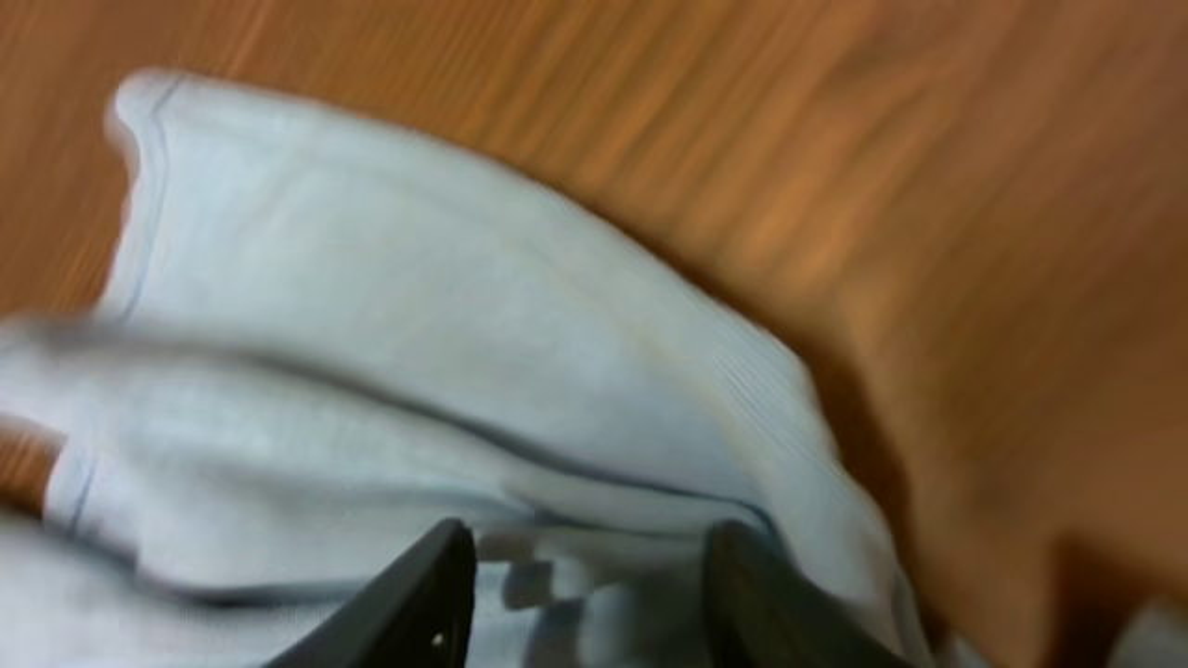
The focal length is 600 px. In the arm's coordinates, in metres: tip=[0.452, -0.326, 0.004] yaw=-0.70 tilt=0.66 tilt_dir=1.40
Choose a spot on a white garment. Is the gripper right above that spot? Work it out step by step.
White garment: pixel (385, 351)
Spot straight below the gripper: (609, 539)
Error right in the picture ≈ -0.046 m
Error up in the picture ≈ 0.034 m
Picture right, in the arm's axes = (cos(yaw), sin(yaw)) = (cos(-0.70), sin(-0.70)) = (0.765, -0.644)
Picture up, in the arm's axes = (-sin(yaw), cos(yaw)) = (0.644, 0.765)
Move = error right * picture right + error up * picture up = -0.046 * (0.765, -0.644) + 0.034 * (0.644, 0.765) = (-0.013, 0.056) m
Target = tip + move = (0.452, -0.326) + (-0.013, 0.056) = (0.439, -0.270) m
Distance to move = sqrt((-0.013)^2 + 0.056^2) = 0.057 m
Lined up (within 0.02 m)? 0.057 >= 0.02, so no
